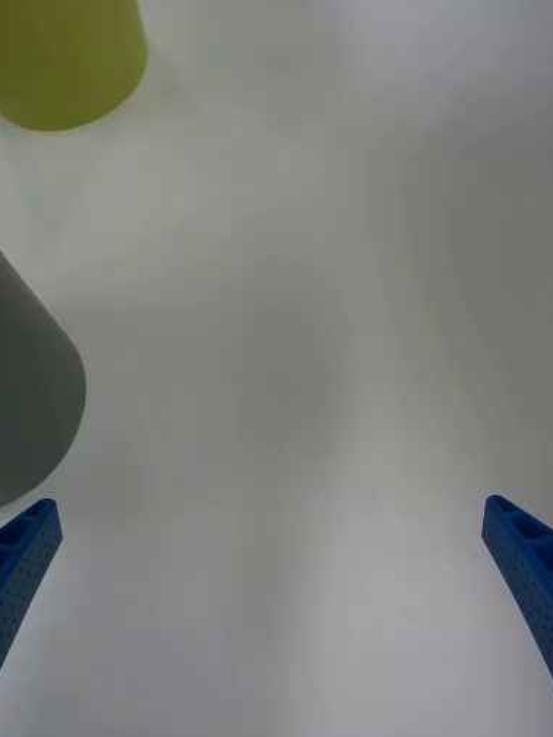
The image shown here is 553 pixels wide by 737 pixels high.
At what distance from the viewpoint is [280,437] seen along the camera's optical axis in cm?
40.0

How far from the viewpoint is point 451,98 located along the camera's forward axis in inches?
19.27

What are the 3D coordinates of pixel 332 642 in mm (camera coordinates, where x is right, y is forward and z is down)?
(34, 354, 167)

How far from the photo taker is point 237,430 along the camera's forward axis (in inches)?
15.92

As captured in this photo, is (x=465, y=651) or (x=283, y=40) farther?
(x=283, y=40)

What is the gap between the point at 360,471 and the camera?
1.272 feet

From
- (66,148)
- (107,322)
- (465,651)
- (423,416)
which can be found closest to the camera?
(465,651)

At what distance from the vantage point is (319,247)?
0.450 m

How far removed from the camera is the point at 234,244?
457 millimetres

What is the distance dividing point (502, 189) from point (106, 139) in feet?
1.126

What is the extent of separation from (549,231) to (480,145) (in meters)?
0.095

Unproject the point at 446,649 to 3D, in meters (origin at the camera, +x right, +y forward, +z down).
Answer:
(0.102, 0.347, 0.169)

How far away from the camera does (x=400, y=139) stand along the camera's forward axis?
47.9cm

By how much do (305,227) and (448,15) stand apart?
10.45 inches

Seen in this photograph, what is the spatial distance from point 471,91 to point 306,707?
0.490m

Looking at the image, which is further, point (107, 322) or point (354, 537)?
point (107, 322)

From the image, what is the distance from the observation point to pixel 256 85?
513 millimetres

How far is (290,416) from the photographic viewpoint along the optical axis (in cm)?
40.5

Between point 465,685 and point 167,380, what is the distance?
0.273 metres

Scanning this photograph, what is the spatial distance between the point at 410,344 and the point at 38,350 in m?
0.250

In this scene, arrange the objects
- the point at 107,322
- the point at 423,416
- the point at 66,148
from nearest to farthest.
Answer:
the point at 423,416, the point at 107,322, the point at 66,148

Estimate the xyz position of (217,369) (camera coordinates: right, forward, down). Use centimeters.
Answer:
(-4.3, 42.2, 0.0)

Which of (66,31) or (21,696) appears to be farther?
(66,31)
